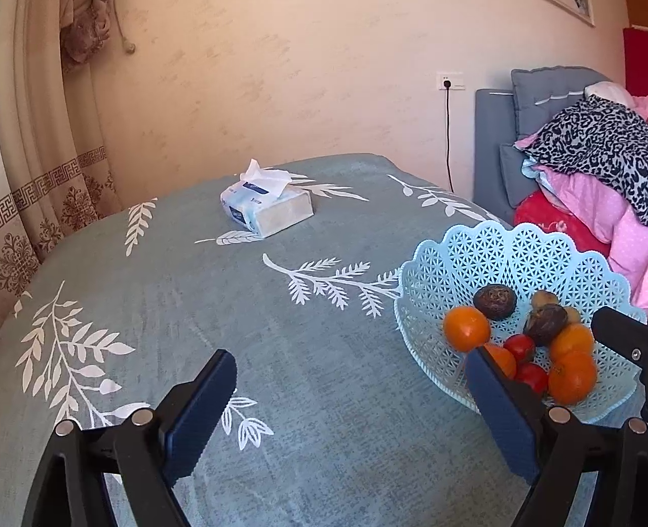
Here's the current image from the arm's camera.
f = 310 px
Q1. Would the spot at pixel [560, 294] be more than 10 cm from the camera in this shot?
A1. yes

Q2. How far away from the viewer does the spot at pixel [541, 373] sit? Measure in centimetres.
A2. approximately 17.0 cm

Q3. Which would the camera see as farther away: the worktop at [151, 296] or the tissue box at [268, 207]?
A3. the tissue box

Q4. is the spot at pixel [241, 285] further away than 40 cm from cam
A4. no

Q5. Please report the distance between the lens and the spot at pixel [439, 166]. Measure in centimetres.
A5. approximately 144.5 cm

